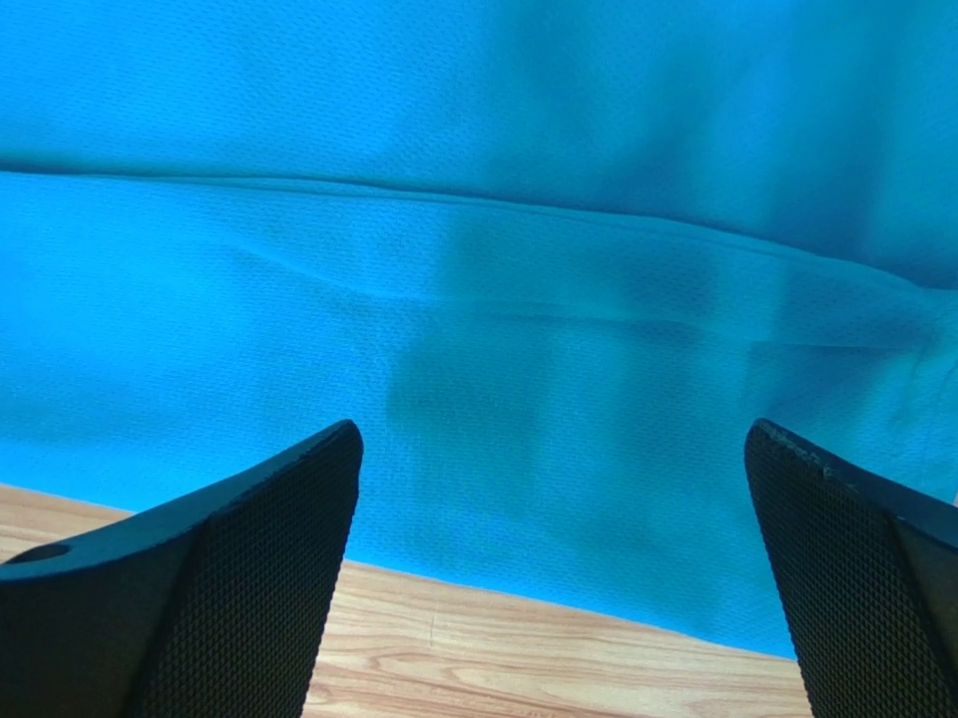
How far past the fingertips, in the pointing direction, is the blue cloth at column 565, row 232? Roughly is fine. 3 cm
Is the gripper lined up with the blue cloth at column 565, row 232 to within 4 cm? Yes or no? yes
